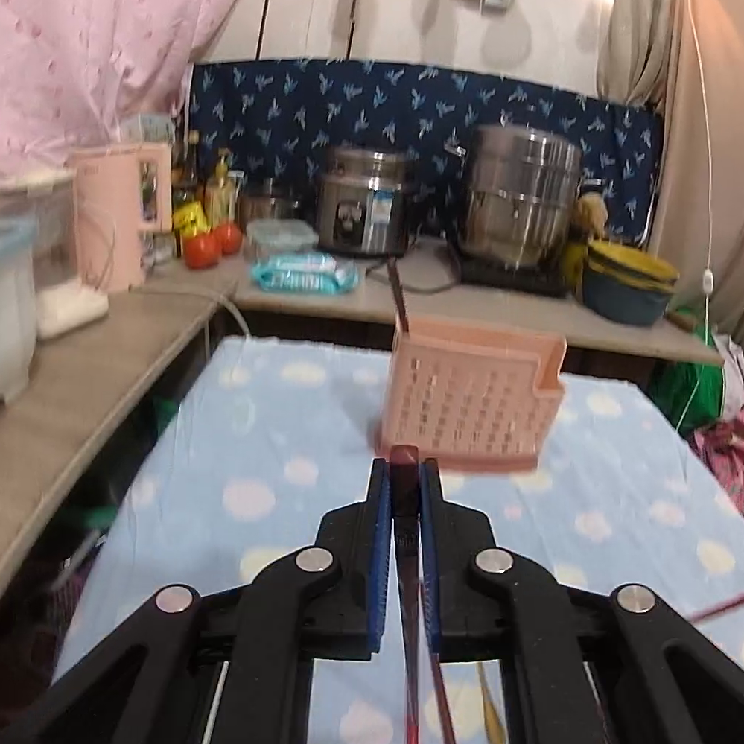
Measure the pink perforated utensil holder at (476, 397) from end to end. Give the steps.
Actual span ≈ 15.5 cm
Opposite edges: (462, 470), (484, 326)
Span in the image = √((484 − 462)² + (470 − 326)²) = 146 px
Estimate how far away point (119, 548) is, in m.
0.303
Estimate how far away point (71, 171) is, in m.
0.488
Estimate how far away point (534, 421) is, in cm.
46.7
